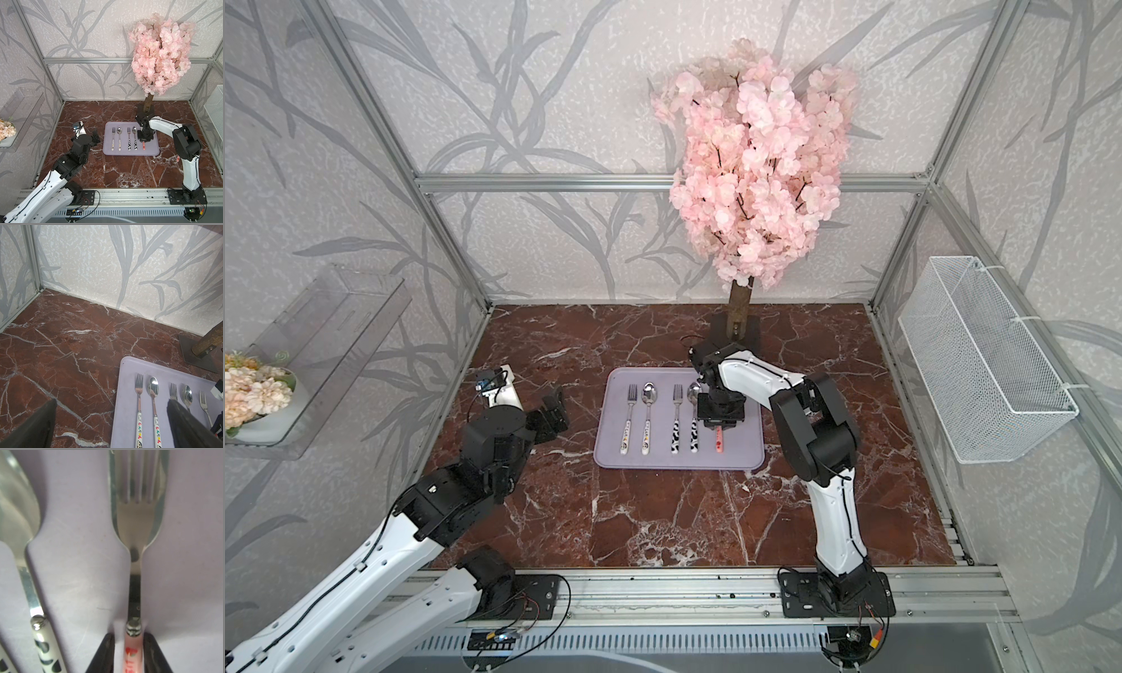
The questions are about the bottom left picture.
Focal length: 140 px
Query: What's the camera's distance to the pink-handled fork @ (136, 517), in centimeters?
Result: Looks like 6.1 centimeters.
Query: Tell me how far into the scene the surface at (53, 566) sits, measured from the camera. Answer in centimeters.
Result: It's about 8.0 centimeters away.
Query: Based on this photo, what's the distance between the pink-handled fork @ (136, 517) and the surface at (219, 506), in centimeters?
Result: 3.7 centimeters
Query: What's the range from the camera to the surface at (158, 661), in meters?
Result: The depth is 0.065 meters.
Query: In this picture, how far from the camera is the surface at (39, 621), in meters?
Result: 0.094 meters.
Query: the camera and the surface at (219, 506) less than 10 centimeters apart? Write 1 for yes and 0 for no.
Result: 1
